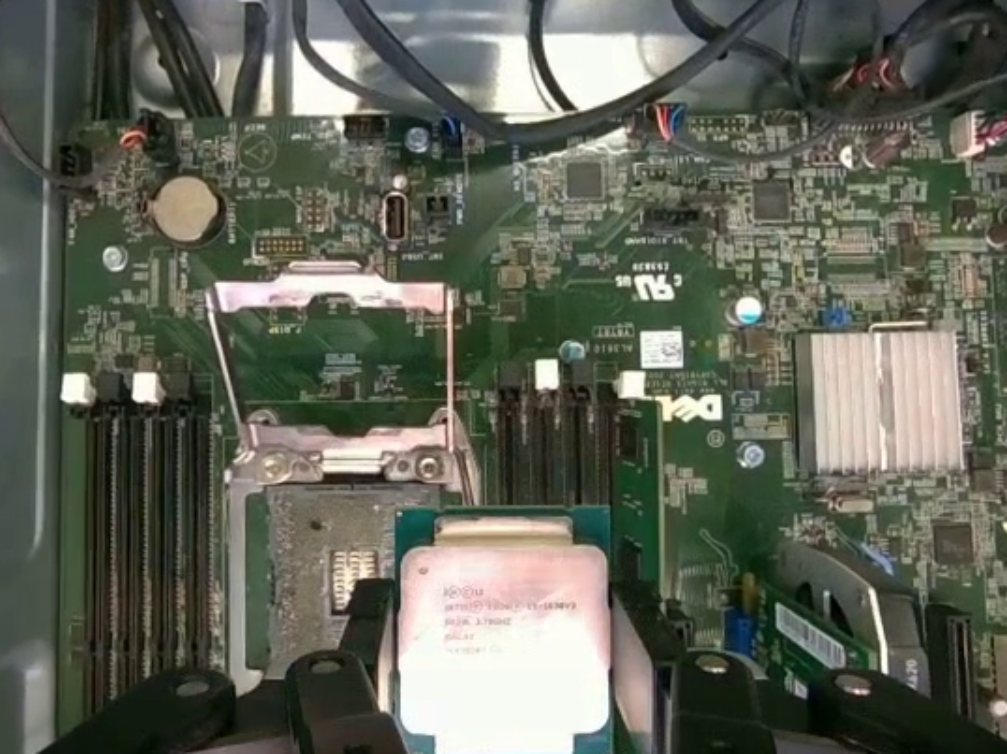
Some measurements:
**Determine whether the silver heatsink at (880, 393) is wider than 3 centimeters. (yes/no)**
yes

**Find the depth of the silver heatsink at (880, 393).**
roughly 217 millimeters

